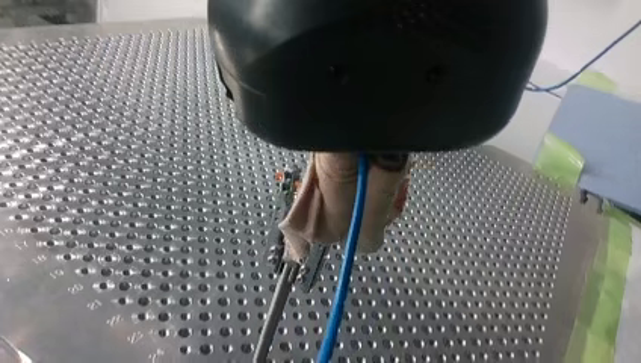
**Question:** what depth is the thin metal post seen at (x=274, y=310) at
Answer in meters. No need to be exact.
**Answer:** 0.26

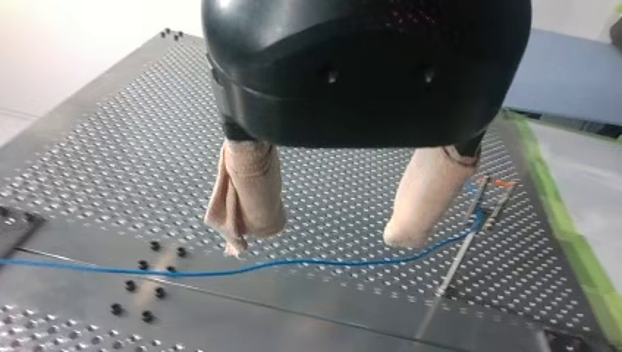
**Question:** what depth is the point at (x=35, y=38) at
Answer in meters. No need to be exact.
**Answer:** 1.58

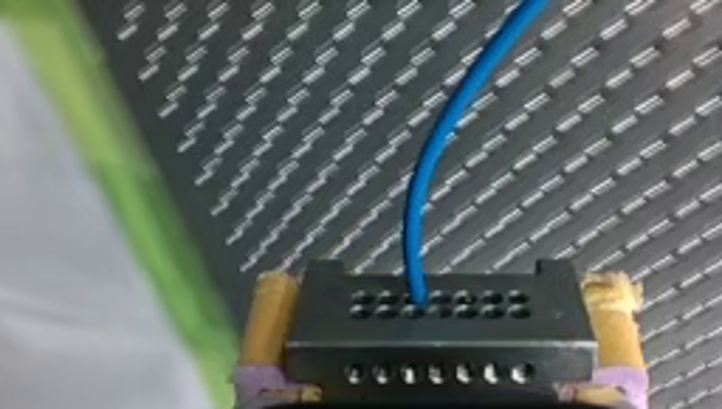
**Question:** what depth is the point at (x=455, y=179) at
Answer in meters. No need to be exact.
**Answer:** 0.35

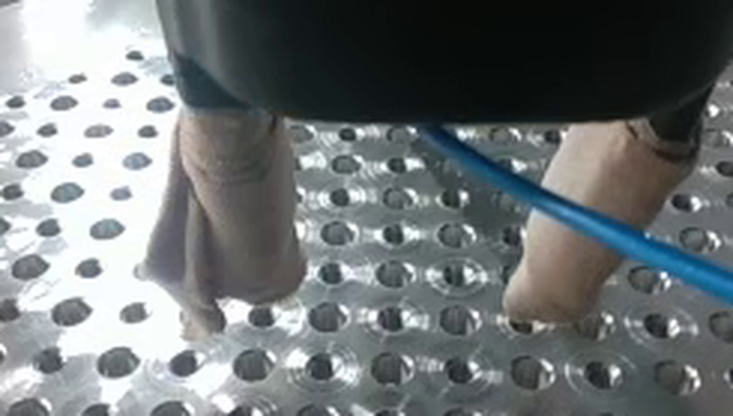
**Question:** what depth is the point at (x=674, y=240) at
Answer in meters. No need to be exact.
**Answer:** 0.21

